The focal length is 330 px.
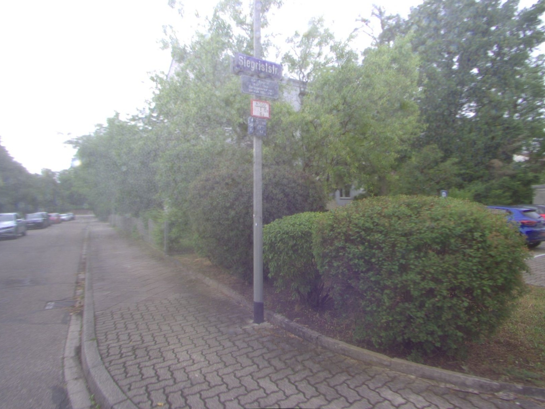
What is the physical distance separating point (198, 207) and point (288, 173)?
162 centimetres

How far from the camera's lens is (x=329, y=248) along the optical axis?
3266mm

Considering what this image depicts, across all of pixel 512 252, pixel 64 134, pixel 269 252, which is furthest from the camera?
pixel 64 134

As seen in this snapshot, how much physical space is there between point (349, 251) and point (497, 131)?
21.1 metres

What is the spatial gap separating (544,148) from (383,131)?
48912 mm

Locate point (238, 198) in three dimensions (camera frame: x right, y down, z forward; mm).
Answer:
(-511, -89, 5046)

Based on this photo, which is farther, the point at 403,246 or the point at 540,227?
the point at 540,227

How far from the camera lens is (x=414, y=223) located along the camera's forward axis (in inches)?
110

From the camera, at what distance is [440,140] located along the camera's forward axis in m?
26.7

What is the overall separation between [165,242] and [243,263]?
4.83 m

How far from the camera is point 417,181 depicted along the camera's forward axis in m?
15.6

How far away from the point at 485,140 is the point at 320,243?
20954mm

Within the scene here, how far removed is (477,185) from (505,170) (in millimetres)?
1664

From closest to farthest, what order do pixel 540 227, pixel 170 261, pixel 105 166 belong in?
pixel 170 261
pixel 540 227
pixel 105 166

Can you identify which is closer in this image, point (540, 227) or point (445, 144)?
point (540, 227)

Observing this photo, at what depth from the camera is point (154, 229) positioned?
10.4m

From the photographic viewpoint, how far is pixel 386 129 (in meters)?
7.57

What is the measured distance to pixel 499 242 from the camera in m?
2.55

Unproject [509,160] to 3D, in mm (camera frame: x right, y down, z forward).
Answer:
(15223, -2718, 21175)

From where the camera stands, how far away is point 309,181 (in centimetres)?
567

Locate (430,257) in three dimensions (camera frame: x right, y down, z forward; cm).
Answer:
(141, 46, 296)

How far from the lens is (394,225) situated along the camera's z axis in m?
2.82

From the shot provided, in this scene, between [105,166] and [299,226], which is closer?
[299,226]
